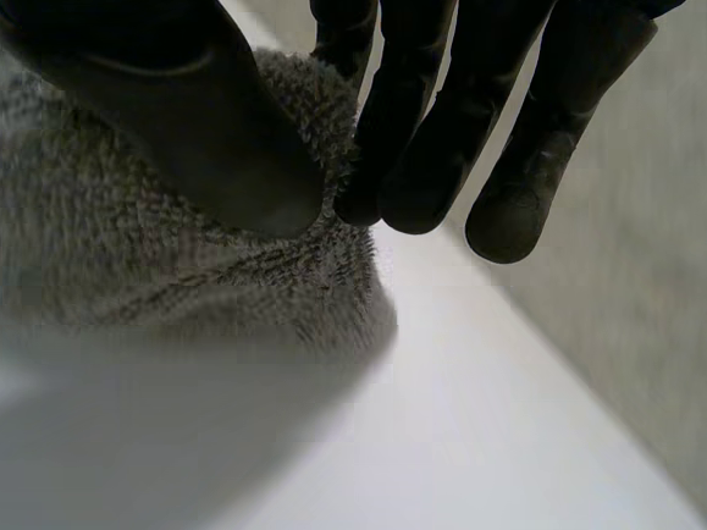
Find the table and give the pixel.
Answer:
[489,451]

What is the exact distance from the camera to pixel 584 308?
1.900ft

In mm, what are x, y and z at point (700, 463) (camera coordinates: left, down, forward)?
(-396, 227, 548)

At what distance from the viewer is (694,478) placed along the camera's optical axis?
553 mm

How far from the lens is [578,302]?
22.87 inches

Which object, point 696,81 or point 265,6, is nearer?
point 696,81

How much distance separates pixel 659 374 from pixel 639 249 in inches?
5.78

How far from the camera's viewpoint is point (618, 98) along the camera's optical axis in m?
0.533

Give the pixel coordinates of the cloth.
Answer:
(147, 253)

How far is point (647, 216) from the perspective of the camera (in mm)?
537

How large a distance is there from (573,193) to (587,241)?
59 mm

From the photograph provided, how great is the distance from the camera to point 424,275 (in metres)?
0.509

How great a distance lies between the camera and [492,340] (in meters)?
0.512

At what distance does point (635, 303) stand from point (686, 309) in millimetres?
50

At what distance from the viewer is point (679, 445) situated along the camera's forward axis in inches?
21.84

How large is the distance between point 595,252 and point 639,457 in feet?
0.800

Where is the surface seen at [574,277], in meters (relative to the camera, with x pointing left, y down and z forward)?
(-0.266, 0.015, 0.579)
